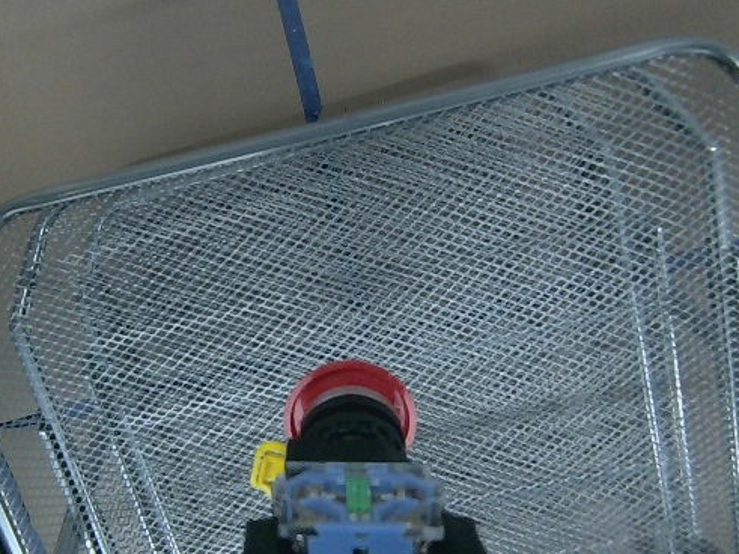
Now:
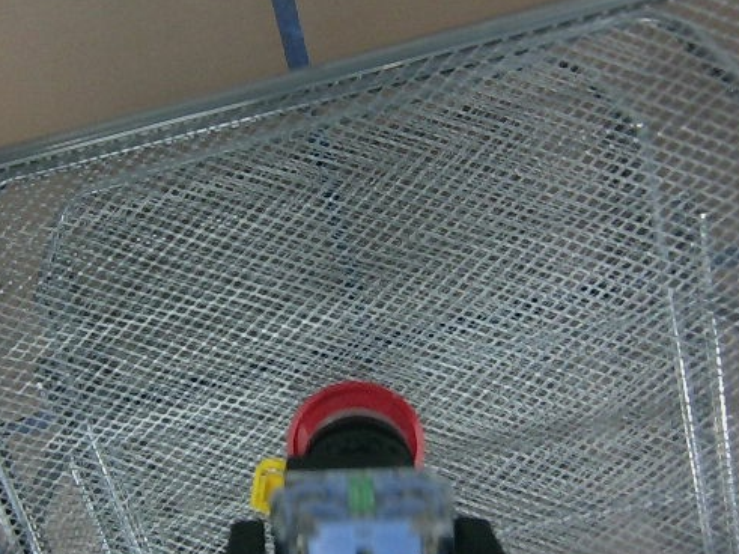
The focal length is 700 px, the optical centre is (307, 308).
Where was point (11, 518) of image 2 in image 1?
[73, 489]
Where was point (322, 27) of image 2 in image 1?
[331, 60]
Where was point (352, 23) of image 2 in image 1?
[357, 56]
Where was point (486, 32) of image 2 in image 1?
[488, 91]
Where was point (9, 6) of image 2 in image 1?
[49, 37]
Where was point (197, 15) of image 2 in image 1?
[220, 48]
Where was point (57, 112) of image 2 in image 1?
[91, 132]
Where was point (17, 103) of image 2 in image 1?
[54, 123]
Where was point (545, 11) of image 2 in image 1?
[534, 75]
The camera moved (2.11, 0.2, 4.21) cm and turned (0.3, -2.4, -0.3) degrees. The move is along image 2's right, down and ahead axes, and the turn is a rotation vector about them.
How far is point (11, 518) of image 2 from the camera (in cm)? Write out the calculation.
In image 1: (73, 489)
Lens distortion: small
Without the rotation = (73, 489) rotated by (-0.3, 2.4, 0.3) degrees = (104, 489)
Shift in x = 104 - 11 = 93 px
Pixels from centre = 104 - 307 = -203 px
Depth = (focal length * move right - pixels from centre * move ahead) / shift = (700 * 2.11 - (-203) * 4.21) / 93 = (1477 - (-854.63)) / 93 = 2331.63 / 93 = 25.1 cm
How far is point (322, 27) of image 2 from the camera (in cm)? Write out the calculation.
In image 1: (331, 60)
Lens distortion: small
Without the rotation = (331, 60) rotated by (-0.3, 2.4, 0.3) degrees = (362, 64)
Shift in x = 362 - 322 = 40 px
Pixels from centre = 362 - 307 = 55 px
Depth = (focal length * move right - pixels from centre * move ahead) / shift = (700 * 2.11 - 55 * 4.21) / 40 = (1477 - 231.55) / 40 = 1245.45 / 40 = 31.1 cm
